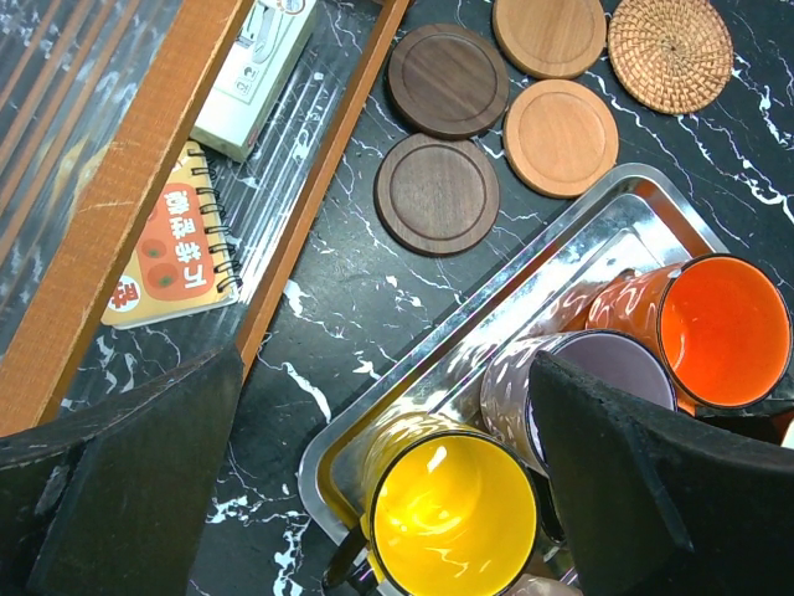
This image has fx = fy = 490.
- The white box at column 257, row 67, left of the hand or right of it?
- Left
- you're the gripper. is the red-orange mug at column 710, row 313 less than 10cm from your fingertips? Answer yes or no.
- No
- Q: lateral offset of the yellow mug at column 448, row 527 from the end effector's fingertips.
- Right 4.1cm
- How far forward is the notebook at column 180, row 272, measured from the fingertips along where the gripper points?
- About 12.5cm
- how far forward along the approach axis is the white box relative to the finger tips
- About 21.5cm
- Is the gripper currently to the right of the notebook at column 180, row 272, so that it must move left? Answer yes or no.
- Yes
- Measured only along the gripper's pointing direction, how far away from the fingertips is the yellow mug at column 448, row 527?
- About 0.9cm
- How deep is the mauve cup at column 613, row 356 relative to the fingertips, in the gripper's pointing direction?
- About 7.3cm
